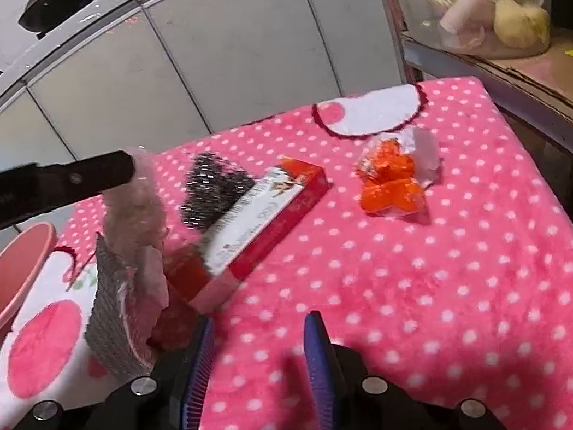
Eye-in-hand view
Query: To bring the pink dotted cloth at (485,301) to the red-and-white box at (206,271), is the motion to the right or to the left in the image?
Result: left
Query: Is the red-and-white box at (206,271) narrow enough to be grasped by fingers that can open only to 27 mm? Reply YES or NO.
Result: NO
Query: Using the pink dotted cloth at (485,301) as the baseline, is the red-and-white box at (206,271) closer to the camera or farther from it?
Result: farther
